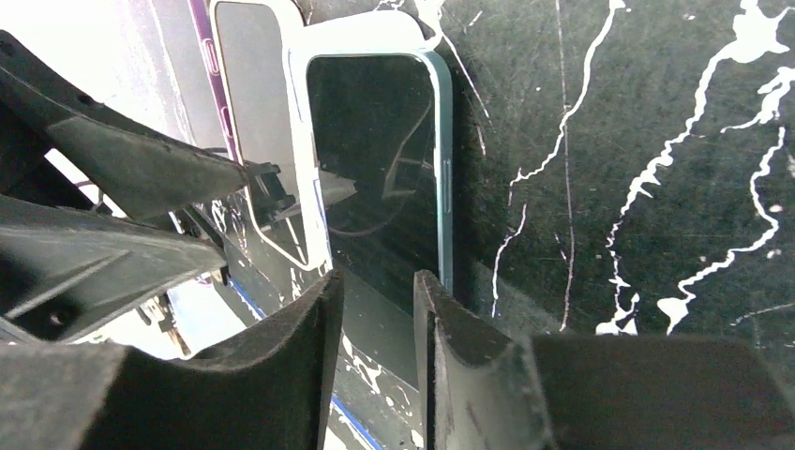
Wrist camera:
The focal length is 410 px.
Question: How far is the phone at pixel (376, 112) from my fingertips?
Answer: Approx. 2.4 in

